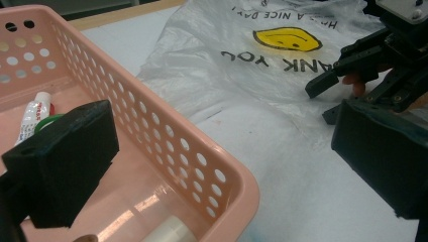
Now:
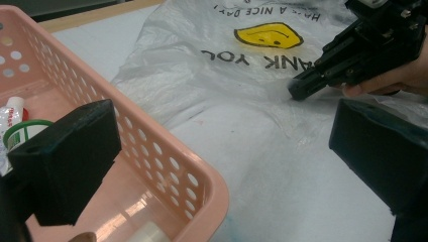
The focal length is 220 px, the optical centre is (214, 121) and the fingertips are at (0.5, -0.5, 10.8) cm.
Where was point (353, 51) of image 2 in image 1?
[379, 60]
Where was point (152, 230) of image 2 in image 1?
[176, 223]
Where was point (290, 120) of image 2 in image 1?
[308, 122]
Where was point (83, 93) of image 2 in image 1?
[109, 89]
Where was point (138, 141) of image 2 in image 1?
[164, 137]
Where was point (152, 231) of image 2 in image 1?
[176, 224]
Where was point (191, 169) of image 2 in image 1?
[219, 165]
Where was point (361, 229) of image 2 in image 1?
[382, 234]
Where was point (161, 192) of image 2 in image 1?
[182, 188]
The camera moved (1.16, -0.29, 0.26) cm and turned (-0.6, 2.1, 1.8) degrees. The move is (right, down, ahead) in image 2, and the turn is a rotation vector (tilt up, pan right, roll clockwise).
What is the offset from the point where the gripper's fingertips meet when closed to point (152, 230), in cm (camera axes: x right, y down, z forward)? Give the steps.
In image 1: (176, 223)
Lens distortion: small
With the camera's turn undone = (176, 223) rotated by (0.6, -2.1, -1.8) degrees = (171, 222)
Parallax in x = 171 − 152 = 19 px
Pixels from centre = 171 − 214 = -43 px
Depth = (focal length × move right − pixels from centre × move ahead) ÷ parallax = (220 × 1.16 − (-43) × 0.26) ÷ 19 = (255.2 − (-11.18)) ÷ 19 = 266.38 ÷ 19 = 14.0 cm
Right of the camera = (x − centre x) × depth ÷ focal length = (152 − 214) × 14.0 ÷ 220 = -3.9 cm
Down from the camera = (y − centre y) × depth ÷ focal length = (230 − 121) × 14.0 ÷ 220 = 6.9 cm
Offset = (right, down, depth) − fingertips = (-3.9, 6.9, 14.0) − (0.5, -0.5, 10.8) = (-4.4, 7.4, 3.2) cm
Between the fingers? no
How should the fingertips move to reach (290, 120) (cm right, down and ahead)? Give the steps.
In image 1: (308, 122)
Lens distortion: small, but the shift is too small to rely on once the turn is undone
Depth by eye ≈ 25.8 cm
Right of the camera = (x − centre x) × depth ÷ focal length = (290 − 214) × 25.8 ÷ 220 = 8.9 cm
Down from the camera = (y − centre y) × depth ÷ focal length = (120 − 121) × 25.8 ÷ 220 = -0.1 cm
Offset = (right, down, depth) − fingertips = (8.9, -0.1, 25.8) − (0.5, -0.5, 10.8) = (8.4, 0.4, 15.0) cm
Between the fingers? no
